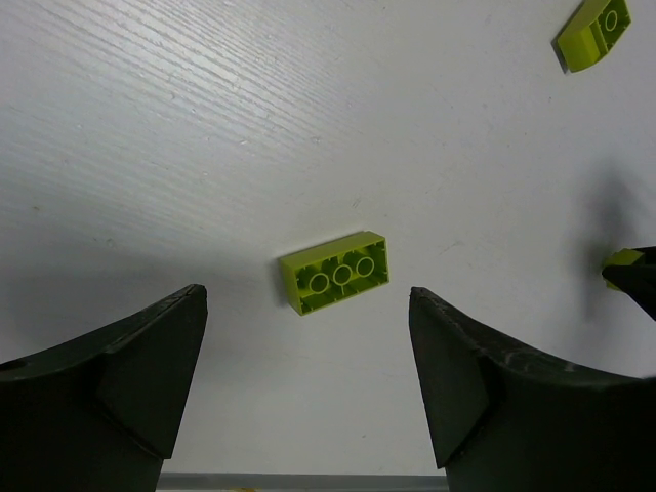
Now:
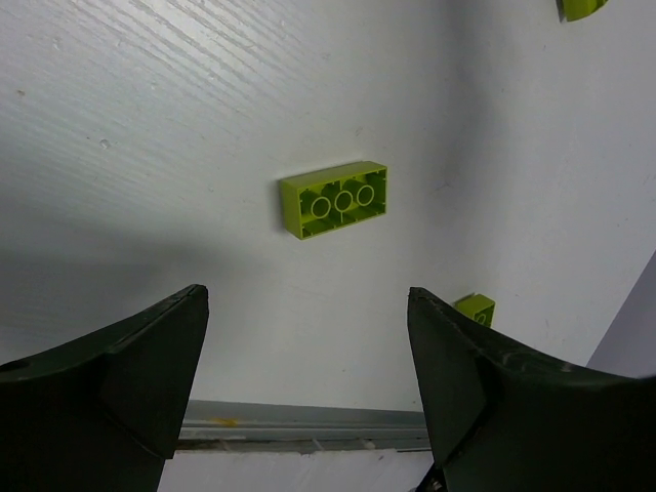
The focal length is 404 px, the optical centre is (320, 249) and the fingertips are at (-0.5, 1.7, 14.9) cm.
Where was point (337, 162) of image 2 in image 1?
[337, 234]
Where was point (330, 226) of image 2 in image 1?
[331, 299]
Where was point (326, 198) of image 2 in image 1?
[324, 273]
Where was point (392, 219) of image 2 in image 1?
[398, 286]
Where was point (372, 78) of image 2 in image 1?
[365, 152]
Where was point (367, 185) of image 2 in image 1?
[366, 256]
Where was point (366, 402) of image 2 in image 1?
[391, 468]
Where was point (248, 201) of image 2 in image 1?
[249, 281]
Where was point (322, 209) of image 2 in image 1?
[320, 284]
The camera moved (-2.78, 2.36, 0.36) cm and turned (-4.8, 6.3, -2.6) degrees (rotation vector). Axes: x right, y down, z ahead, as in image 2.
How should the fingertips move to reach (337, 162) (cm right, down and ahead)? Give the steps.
Same point in image 1: (337, 234)
Lens distortion: small
Corrected for the turn = (337, 234) rotated by (4.8, -6.3, 2.6) degrees = (294, 200)
Shift in x = 294 - 337 = -43 px
Pixels from centre = 294 - 320 = -26 px
Depth = (focal length * move right - pixels from centre * move ahead) / shift = (404 * (-2.78) - (-26) * 0.36) / (-43) = (-1123.12 - (-9.36)) / (-43) = -1113.76 / (-43) = 25.9 cm
Right of the camera = (x - centre x) * depth / focal length = (337 - 320) * 25.9 / 404 = 1.1 cm
Down from the camera = (y - centre y) * depth / focal length = (162 - 249) * 25.9 / 404 = -5.6 cm
Offset = (right, down, depth) - fingertips = (1.1, -5.6, 25.9) - (-0.5, 1.7, 14.9) = (1.6, -7.3, 11.0) cm
Between the fingers? no
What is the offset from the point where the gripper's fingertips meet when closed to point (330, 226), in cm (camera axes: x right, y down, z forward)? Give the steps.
Same point in image 1: (331, 299)
Lens distortion: small
Corrected for the turn = (331, 299) rotated by (4.8, -6.3, 2.6) degrees = (285, 264)
Shift in x = 285 - 330 = -45 px
Pixels from centre = 285 - 320 = -35 px
Depth = (focal length * move right - pixels from centre * move ahead) / shift = (404 * (-2.78) - (-35) * 0.36) / (-45) = (-1123.12 - (-12.6)) / (-45) = -1110.52 / (-45) = 24.7 cm
Right of the camera = (x - centre x) * depth / focal length = (330 - 320) * 24.7 / 404 = 0.6 cm
Down from the camera = (y - centre y) * depth / focal length = (226 - 249) * 24.7 / 404 = -1.4 cm
Offset = (right, down, depth) - fingertips = (0.6, -1.4, 24.7) - (-0.5, 1.7, 14.9) = (1.1, -3.1, 9.8) cm
Between the fingers? no
